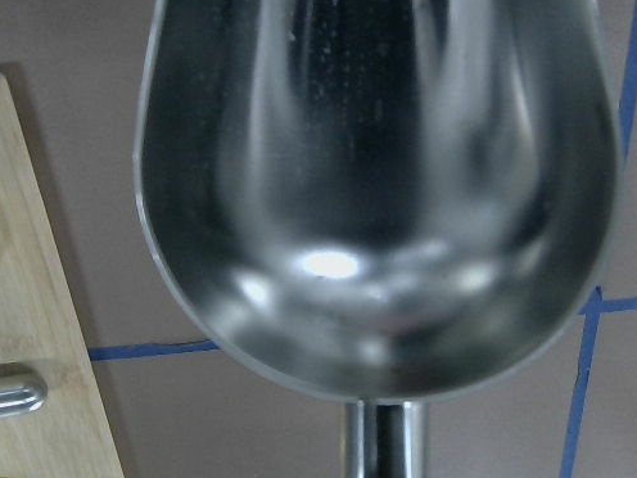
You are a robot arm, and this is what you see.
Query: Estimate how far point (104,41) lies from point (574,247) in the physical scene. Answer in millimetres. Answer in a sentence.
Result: The vector from point (574,247) to point (104,41) has a length of 252mm.
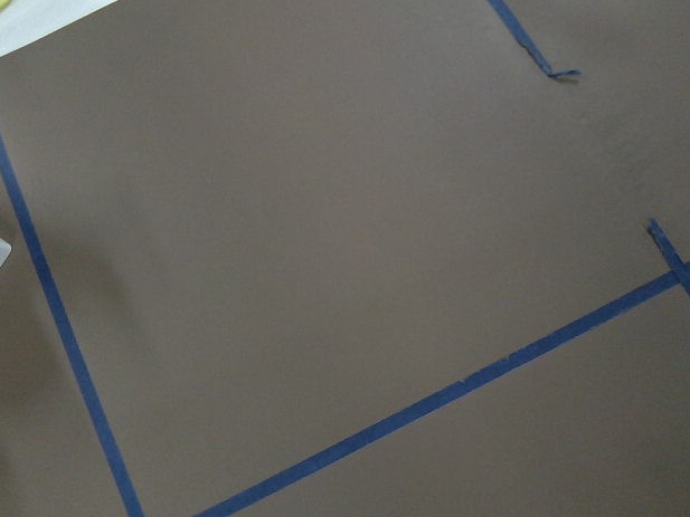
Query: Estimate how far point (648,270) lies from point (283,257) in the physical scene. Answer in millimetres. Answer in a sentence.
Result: The vector from point (283,257) to point (648,270) has a length of 251mm.
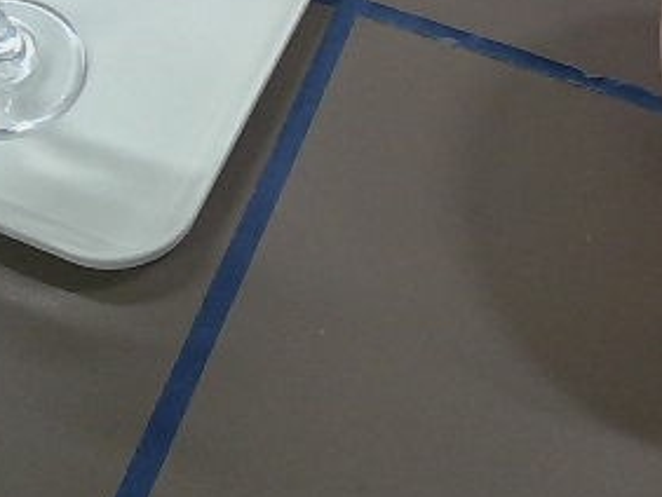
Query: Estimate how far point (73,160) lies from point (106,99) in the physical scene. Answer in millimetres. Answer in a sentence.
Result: The vector from point (106,99) to point (73,160) has a length of 31mm.
